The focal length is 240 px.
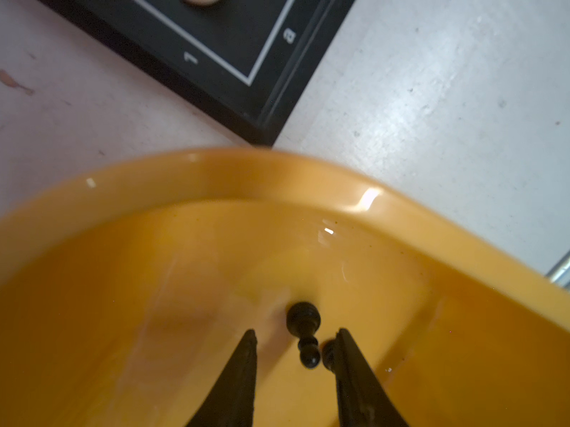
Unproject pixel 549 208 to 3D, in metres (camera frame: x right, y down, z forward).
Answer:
(0.128, -0.002, 0.110)

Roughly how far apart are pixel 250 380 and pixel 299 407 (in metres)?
0.072

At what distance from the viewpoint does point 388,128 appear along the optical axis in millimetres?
93

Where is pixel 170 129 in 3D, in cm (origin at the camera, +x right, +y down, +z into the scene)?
(-4.1, -2.8, 8.7)

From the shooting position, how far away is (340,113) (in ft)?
0.293

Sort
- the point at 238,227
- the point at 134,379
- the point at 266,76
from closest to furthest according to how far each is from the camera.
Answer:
1. the point at 266,76
2. the point at 238,227
3. the point at 134,379

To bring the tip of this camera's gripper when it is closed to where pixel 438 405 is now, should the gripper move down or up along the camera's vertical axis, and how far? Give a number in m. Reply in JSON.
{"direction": "down", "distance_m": 0.036}

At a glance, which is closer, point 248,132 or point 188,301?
point 248,132

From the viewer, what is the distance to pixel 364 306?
115 mm

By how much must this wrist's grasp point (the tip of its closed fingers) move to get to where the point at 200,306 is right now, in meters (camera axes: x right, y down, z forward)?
(-0.040, -0.011, 0.012)

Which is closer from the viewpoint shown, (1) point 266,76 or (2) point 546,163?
(1) point 266,76

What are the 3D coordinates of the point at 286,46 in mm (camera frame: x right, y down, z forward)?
(1, -44, 67)

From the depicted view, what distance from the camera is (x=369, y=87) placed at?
8.7 cm

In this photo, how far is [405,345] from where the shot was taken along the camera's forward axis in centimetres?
12.5

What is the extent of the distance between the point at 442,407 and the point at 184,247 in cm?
13.6

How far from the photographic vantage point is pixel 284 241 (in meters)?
0.100

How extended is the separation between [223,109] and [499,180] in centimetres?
12.0

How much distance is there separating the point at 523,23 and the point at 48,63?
0.165 m

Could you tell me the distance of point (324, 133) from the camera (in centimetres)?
9.1

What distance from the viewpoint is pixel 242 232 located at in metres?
0.097

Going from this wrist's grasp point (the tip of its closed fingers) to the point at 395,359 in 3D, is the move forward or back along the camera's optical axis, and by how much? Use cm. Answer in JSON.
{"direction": "forward", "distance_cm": 3.3}

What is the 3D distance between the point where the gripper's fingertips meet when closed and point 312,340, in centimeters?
0.9

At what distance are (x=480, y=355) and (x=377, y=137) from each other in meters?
0.097

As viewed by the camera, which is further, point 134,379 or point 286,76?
point 134,379

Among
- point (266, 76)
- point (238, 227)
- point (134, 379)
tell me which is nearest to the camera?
point (266, 76)

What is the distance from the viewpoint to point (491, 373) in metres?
0.095

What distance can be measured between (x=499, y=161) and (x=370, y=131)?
0.062 metres
